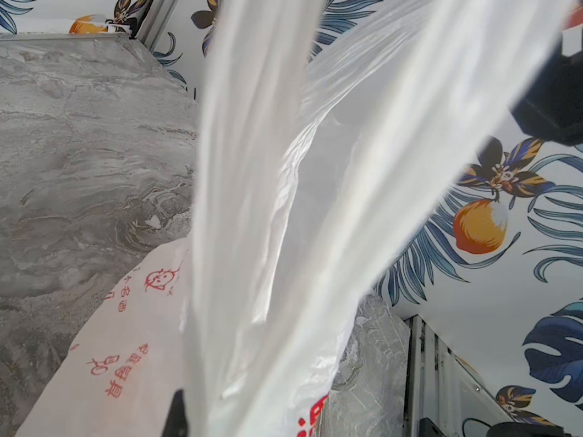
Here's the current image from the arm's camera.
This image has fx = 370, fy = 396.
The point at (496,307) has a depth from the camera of 70.6 centimeters.
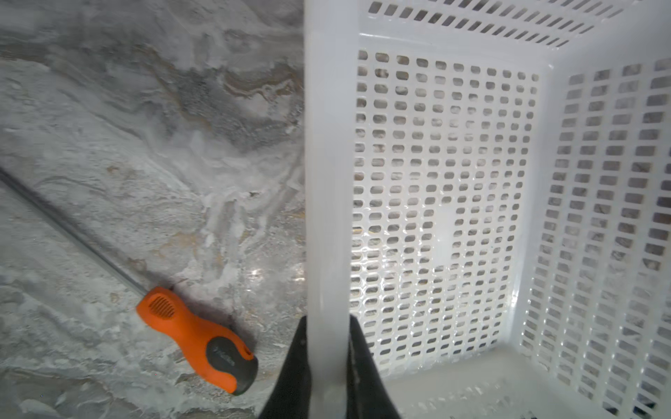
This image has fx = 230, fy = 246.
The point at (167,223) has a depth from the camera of 18.8 centimeters.
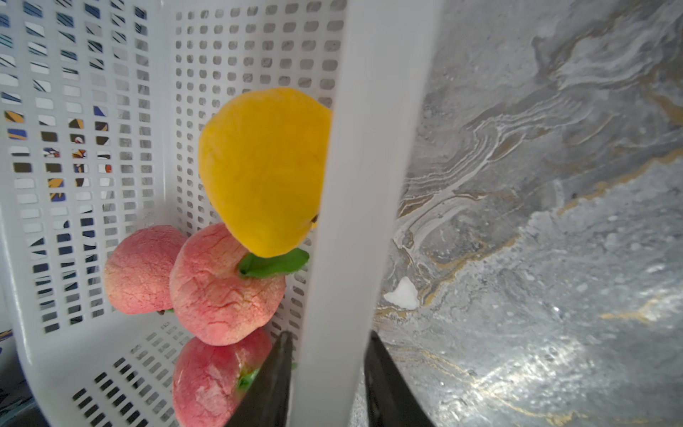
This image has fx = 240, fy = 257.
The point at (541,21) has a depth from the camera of 10.2 centimeters.
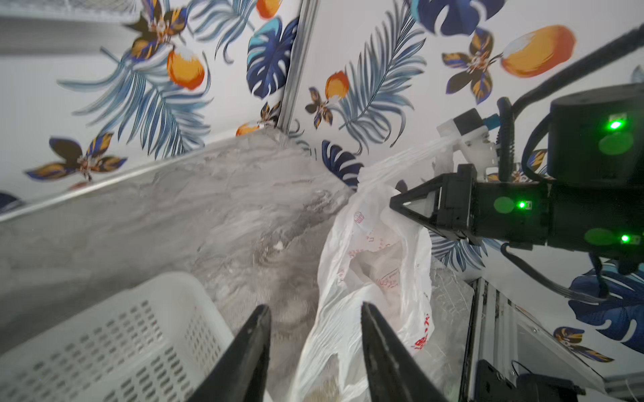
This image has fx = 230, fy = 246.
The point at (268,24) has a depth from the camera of 54.6 centimeters.
